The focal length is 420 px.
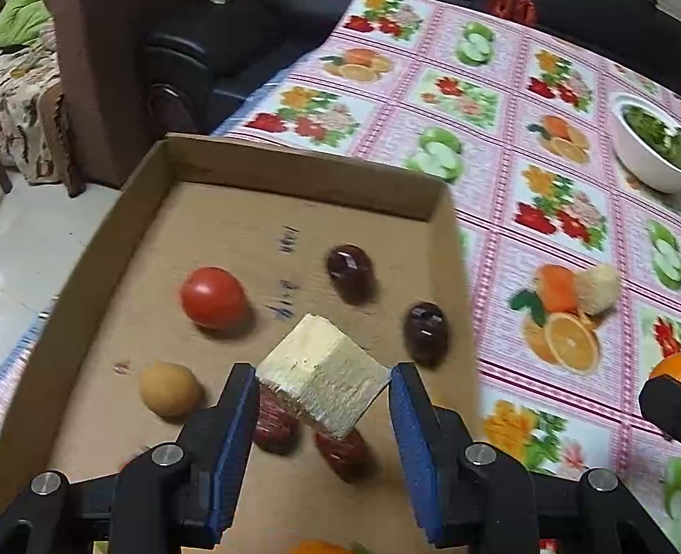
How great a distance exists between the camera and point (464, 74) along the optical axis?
453 millimetres

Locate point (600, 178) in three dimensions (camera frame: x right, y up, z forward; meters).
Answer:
(0.273, 0.101, 0.371)

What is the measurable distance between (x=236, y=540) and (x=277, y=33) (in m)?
1.547

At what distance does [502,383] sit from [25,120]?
5.574ft

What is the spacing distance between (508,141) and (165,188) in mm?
323

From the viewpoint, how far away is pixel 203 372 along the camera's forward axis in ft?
0.676

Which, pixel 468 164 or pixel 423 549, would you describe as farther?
pixel 468 164

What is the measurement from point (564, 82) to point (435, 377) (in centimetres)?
45.4

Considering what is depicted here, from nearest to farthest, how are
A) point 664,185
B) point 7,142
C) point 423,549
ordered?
point 423,549, point 664,185, point 7,142

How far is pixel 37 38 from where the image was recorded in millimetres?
1437

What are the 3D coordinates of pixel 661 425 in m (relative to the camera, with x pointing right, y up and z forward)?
(0.124, -0.058, 0.119)

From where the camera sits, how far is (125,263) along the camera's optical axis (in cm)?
24.0

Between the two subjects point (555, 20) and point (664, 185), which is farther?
point (555, 20)

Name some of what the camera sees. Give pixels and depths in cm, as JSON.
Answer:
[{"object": "brown armchair", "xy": [119, 24], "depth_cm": 97.2}, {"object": "pale yellow chunk", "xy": [324, 372], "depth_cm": 10.7}, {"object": "red tomato", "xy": [213, 298], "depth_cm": 20.4}, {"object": "cardboard tray", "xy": [303, 167], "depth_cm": 28.0}, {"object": "small tan fruit", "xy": [170, 390], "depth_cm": 17.6}]

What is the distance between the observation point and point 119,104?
1161 millimetres

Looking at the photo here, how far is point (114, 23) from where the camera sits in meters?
0.956

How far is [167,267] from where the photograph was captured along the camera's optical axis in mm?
245

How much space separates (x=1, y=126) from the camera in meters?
1.212
